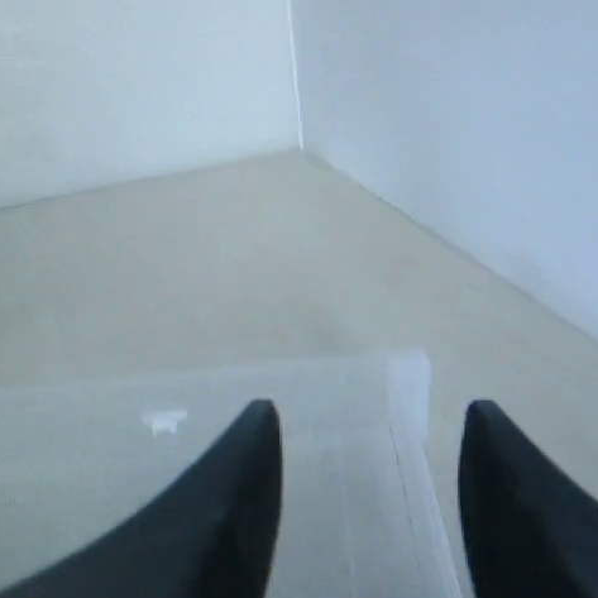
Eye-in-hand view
Q1. To center the gripper on the box seen at (405, 373), go left or right? Answer in a sentence.
A1. Compared with the jaws, the box seen at (405, 373) is off to the right.

Q2. If the gripper moves 20cm in the direction it points, is it still short of the box seen at (405, 373), or not?
A2. yes

